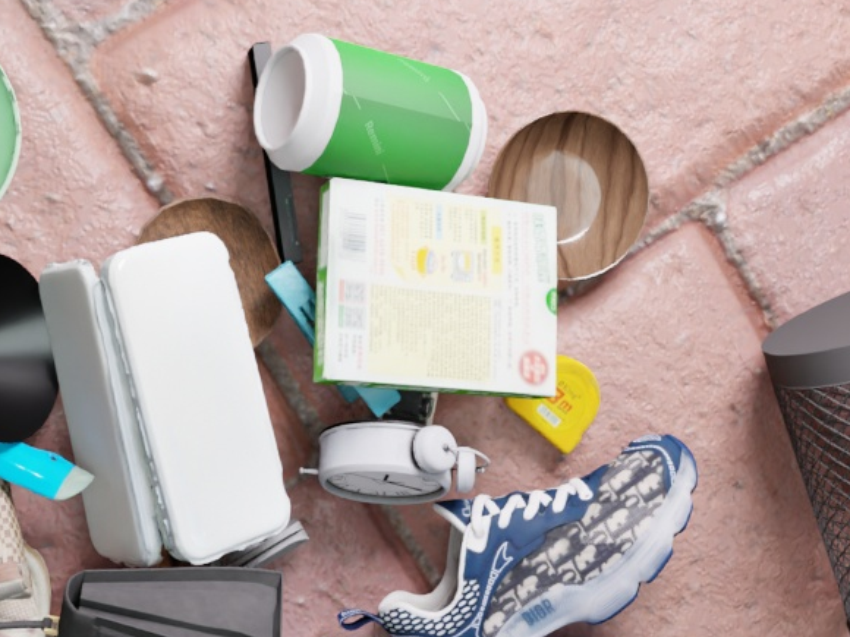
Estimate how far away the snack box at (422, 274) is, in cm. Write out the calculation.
Opposite edges: (316, 287), (556, 287)
Actual span ≈ 15.9 cm
Span in the image = 556 − 316 = 240 px
Focal length ≈ 1340 px
Depth = focal length × actual span / span in the image = 1340 × 15.9 / 240 = 88.8 cm
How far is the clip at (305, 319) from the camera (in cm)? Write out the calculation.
Opposite edges: (271, 270), (386, 412)
Actual span ≈ 12.6 cm
Span in the image = √((386 − 271)² + (412 − 270)²) = 183 px
Depth = focal length × actual span / span in the image = 1340 × 12.6 / 183 = 92.3 cm
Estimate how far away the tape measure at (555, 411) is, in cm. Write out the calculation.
Opposite edges: (508, 397), (571, 451)
Actual span ≈ 6.0 cm
Span in the image = √((571 − 508)² + (451 − 397)²) = 83 px
Depth = focal length × actual span / span in the image = 1340 × 6.0 / 83 = 96.9 cm
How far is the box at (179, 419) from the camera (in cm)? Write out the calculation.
Opposite edges: (133, 245), (205, 565)
Actual span ≈ 21.8 cm
Span in the image = √((205 − 133)² + (565 − 245)²) = 328 px
Depth = focal length × actual span / span in the image = 1340 × 21.8 / 328 = 89.1 cm
